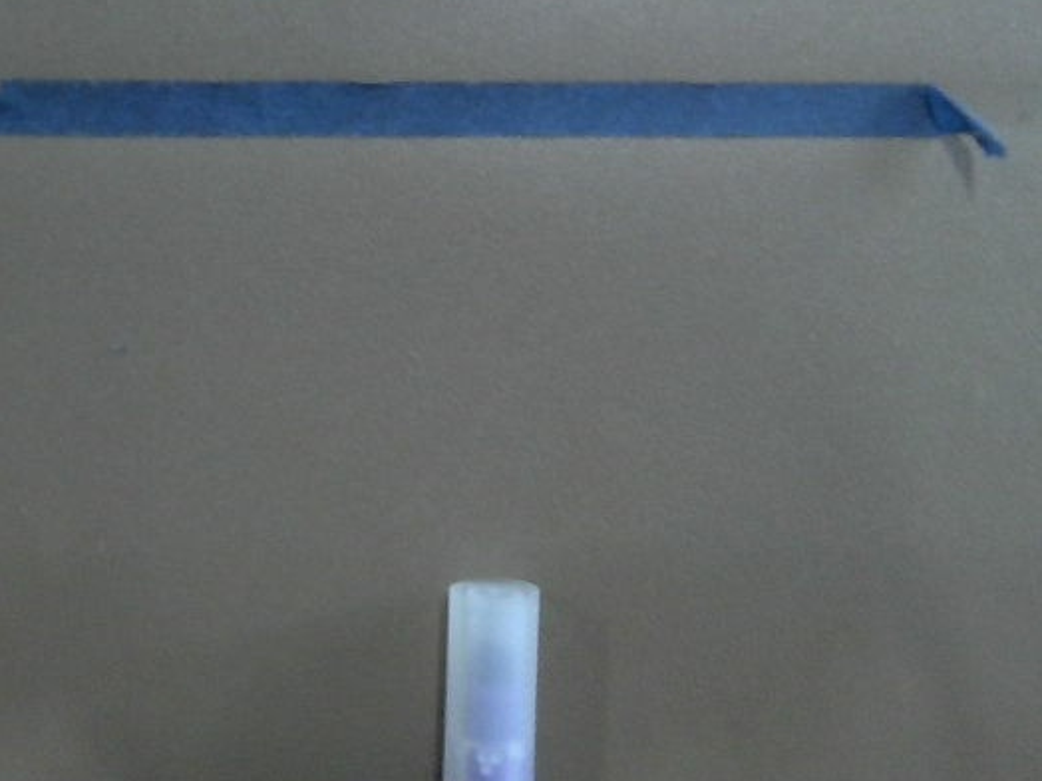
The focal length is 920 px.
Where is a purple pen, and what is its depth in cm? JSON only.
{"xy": [494, 615], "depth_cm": 15.5}
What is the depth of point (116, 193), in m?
0.17
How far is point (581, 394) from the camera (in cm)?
16.7
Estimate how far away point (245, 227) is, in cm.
16.6
